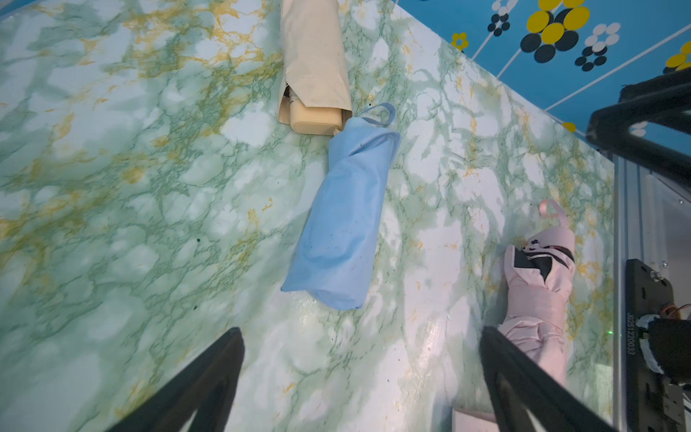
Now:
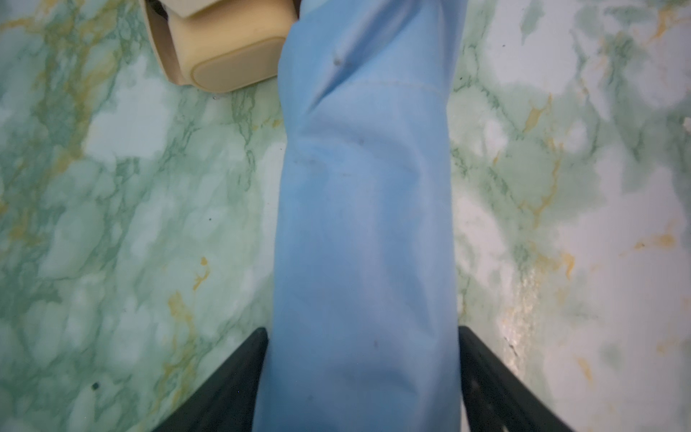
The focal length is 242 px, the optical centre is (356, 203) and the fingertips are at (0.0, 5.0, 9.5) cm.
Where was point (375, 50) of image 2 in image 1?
[371, 146]
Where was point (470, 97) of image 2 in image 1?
[398, 173]
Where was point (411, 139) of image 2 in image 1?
[375, 176]
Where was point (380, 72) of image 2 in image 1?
[372, 153]
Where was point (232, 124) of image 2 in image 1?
[298, 147]
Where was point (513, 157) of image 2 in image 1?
[409, 200]
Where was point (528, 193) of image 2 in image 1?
[411, 215]
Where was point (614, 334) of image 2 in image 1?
[431, 275]
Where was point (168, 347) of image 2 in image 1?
[243, 232]
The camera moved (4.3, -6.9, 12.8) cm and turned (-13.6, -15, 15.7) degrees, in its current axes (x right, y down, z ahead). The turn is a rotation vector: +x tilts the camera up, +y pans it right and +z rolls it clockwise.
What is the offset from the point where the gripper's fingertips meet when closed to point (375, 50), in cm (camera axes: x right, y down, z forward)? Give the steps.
Same point in image 1: (371, 146)
Lens distortion: small, but non-square pixels can throw off triangulation
Depth ≈ 7.9 cm
Right of the camera ≈ 0.6 cm
Down from the camera ≈ -4.6 cm
Offset = (right, down, depth) − fingertips = (0.6, -4.6, 7.9) − (0.0, 5.0, 9.5) = (0.6, -9.6, -1.6) cm
Is that point where the fingertips would close? no
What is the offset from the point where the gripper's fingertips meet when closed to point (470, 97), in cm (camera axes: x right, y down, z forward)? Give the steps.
Same point in image 1: (398, 173)
Lens distortion: small
Corrected for the turn = (398, 173) rotated by (13.6, 15, -15.7) degrees = (453, 85)
Shift in x = 453 − 470 = -17 px
Pixels from centre = 453 − 356 = 97 px
Depth = (focal length × move right − pixels from centre × move ahead) / shift = (242 × 4.3 − 97 × 12.8) / (-17) = (1040.6 − 1241.6) / (-17) = -201 / (-17) = 11.8 cm
Right of the camera ≈ 5.5 cm
Down from the camera ≈ -4.8 cm
Offset = (right, down, depth) − fingertips = (5.5, -4.8, 11.8) − (0.0, 5.0, 9.5) = (5.5, -9.8, 2.3) cm
Is that point where the fingertips would close? no
